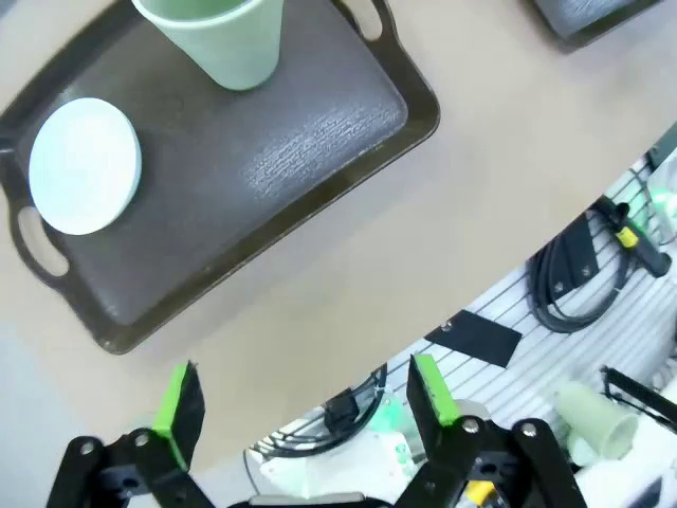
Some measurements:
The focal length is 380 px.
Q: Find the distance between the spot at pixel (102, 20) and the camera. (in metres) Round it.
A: about 0.27 metres
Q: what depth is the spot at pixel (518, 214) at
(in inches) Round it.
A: about 14 inches
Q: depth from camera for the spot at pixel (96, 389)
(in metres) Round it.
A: about 0.35 metres
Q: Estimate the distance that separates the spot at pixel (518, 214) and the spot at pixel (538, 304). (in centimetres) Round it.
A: about 23 centimetres
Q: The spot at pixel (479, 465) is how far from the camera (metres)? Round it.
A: about 0.09 metres
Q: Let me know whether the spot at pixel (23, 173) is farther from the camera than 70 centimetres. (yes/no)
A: no
